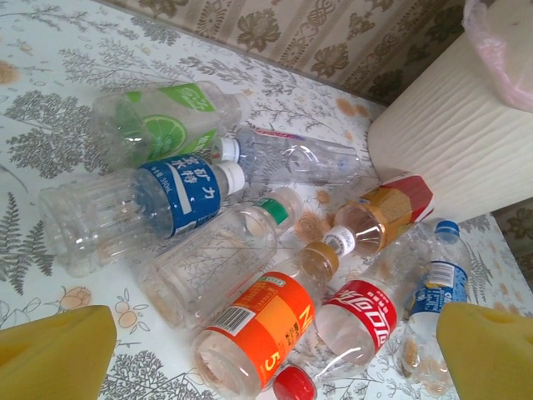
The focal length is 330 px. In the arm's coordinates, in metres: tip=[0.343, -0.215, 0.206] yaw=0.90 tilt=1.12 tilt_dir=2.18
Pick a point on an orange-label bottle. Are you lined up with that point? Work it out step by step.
Orange-label bottle: pixel (267, 320)
Spot straight below the gripper: (140, 377)
Gap right in the image ≈ 0.069 m
Gap up in the image ≈ 0.034 m
Image right, in the arm's axes = (cos(yaw), sin(yaw)) = (cos(0.90), sin(0.90)) = (0.622, 0.783)
Image up, in the arm's axes = (-sin(yaw), cos(yaw)) = (-0.783, 0.622)
Move = gap right · image right + gap up · image up = 0.069 · (0.622, 0.783) + 0.034 · (-0.783, 0.622) = (0.016, 0.075) m
Target = tip + move = (0.343, -0.215) + (0.016, 0.075) = (0.359, -0.140) m
Distance to move = √(0.016² + 0.075²) = 0.077 m
Lined up (within 0.02 m)? 0.077 ≥ 0.02, so no
